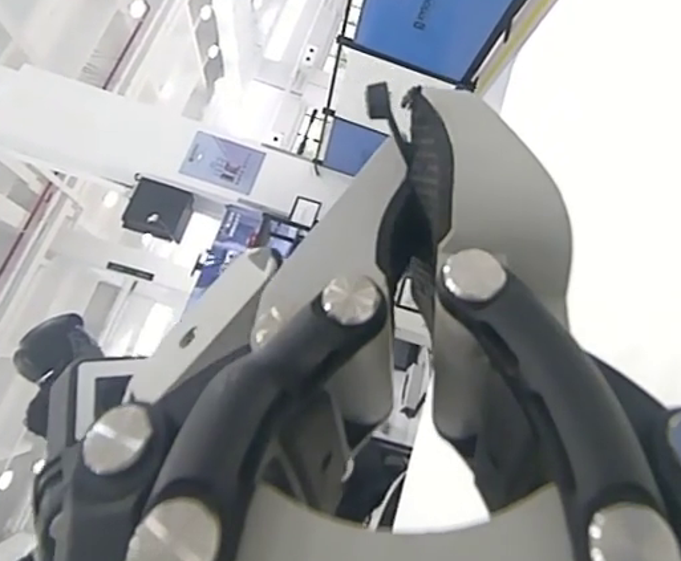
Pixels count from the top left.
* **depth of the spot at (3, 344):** 5.789 m
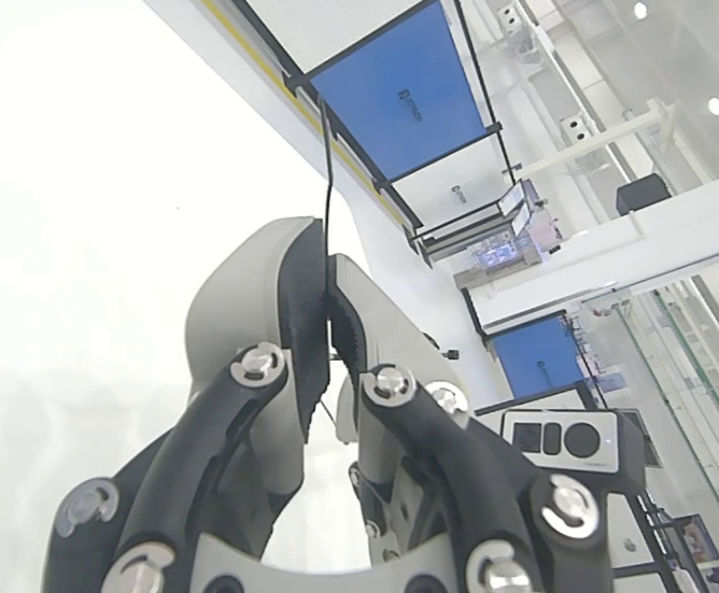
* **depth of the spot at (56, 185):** 0.258 m
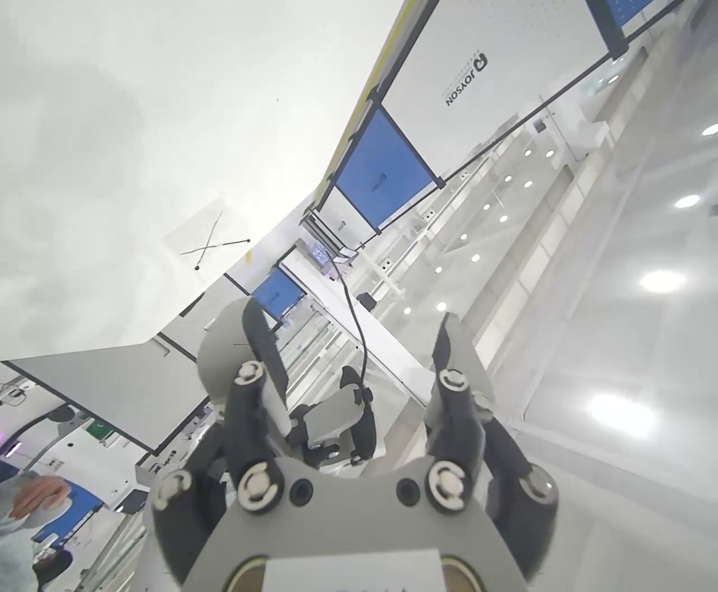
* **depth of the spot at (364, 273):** 4.840 m
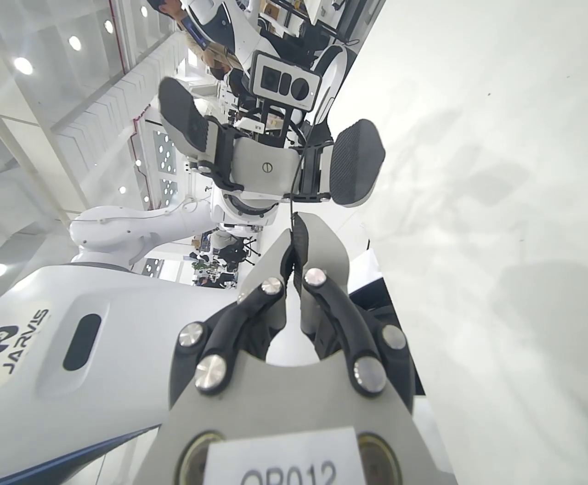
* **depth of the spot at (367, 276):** 0.763 m
